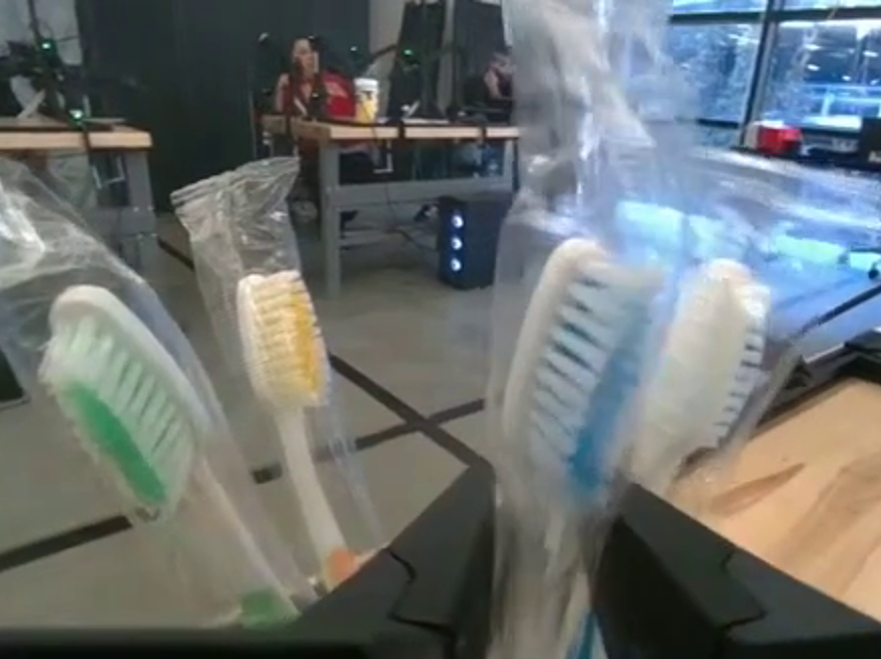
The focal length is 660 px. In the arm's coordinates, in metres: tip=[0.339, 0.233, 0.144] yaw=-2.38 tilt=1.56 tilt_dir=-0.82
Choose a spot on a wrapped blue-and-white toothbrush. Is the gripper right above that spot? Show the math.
Wrapped blue-and-white toothbrush: pixel (571, 373)
Spot straight below the gripper: below the picture
Gap right in the picture ≈ 0.000 m
Gap up in the picture ≈ -0.013 m (measured in the arm's xy plane; from this camera angle, the point appears above the landing spot)
Picture right, in the arm's axes = (cos(yaw), sin(yaw)) = (cos(-2.38), sin(-2.38)) = (-0.724, -0.690)
Picture up, in the arm's axes = (-sin(yaw), cos(yaw)) = (0.690, -0.724)
Move = gap right × picture right + gap up × picture up = 0.000 × (-0.724, -0.690) + (-0.013) × (0.690, -0.724) = (-0.009, 0.009) m
Goal = tip + move = (0.339, 0.233) + (-0.009, 0.009) = (0.330, 0.242) m
Distance to move = √((-0.009)² + 0.009²) = 0.013 m
Lined up (within 0.02 m)? 0.013 < 0.02, so yes
